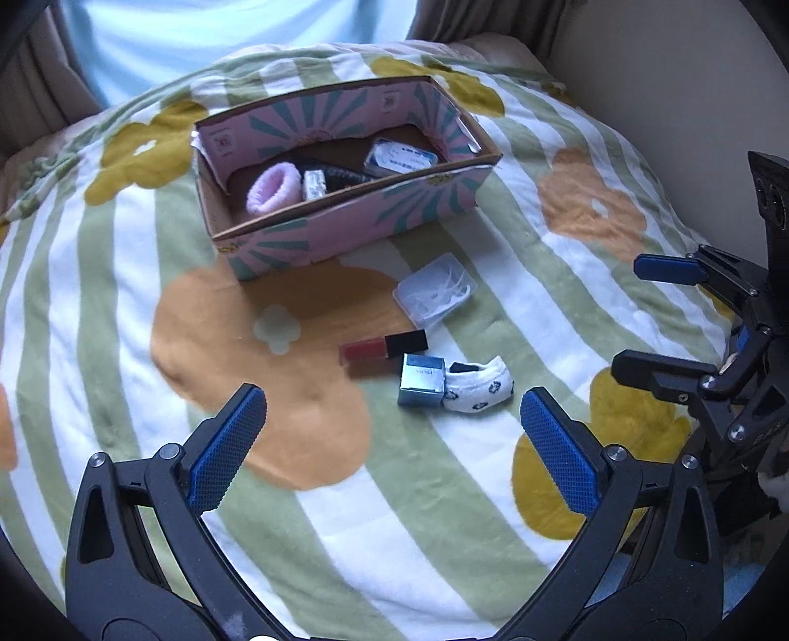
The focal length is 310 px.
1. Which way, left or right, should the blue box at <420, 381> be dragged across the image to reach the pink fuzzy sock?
left
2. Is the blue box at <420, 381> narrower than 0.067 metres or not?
Yes
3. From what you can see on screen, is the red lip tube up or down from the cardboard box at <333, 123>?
down
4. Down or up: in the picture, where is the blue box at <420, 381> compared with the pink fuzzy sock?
down
